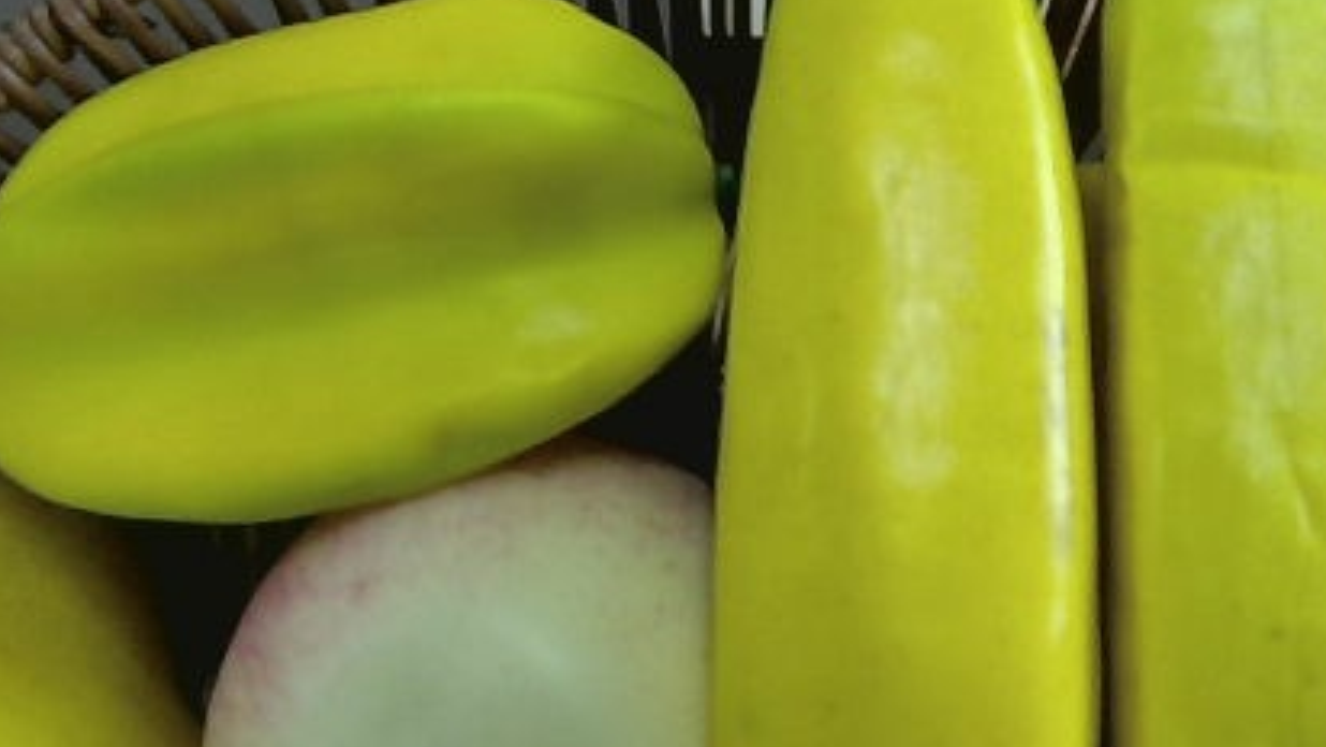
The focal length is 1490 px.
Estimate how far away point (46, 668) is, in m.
0.182
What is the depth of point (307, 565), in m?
0.174
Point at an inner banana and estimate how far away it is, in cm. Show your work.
Pixel: (915, 429)
Edge pixels: (722, 436), (1092, 436)
Size in the image = 1092 - 722 = 370 px
Real size ≈ 3.6 cm
Depth = focal length * real size / size in the image = 1490 * 3.6 / 370 = 14.5 cm
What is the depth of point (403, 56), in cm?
18.2
